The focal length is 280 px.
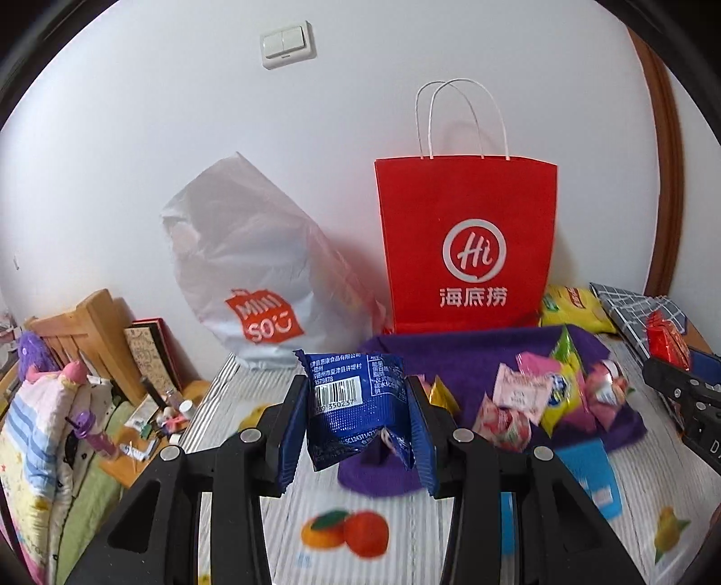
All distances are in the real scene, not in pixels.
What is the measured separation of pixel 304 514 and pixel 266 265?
10.58 inches

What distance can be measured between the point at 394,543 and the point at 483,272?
1.066ft

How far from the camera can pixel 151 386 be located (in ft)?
1.80

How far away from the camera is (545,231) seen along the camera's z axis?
28.1 centimetres

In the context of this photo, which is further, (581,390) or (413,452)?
(581,390)

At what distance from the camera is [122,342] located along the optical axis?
584mm

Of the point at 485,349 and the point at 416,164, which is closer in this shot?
the point at 416,164

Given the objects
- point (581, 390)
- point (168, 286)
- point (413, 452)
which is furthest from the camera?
point (168, 286)

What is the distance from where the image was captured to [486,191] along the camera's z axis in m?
0.27

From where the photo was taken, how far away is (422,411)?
0.285 ft

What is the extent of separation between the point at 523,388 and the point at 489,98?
1.403 ft

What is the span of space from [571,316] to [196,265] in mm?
544

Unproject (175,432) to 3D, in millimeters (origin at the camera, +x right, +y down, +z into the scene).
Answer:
(-416, 277, 498)

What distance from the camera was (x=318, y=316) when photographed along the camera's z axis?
0.34 metres

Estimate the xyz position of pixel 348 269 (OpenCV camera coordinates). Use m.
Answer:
(-0.011, -0.063, 0.396)

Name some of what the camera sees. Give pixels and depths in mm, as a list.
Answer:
- dark blue snack packet (356, 396): 103 mm

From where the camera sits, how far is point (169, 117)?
34.3 centimetres

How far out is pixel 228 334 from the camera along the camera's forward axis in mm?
378
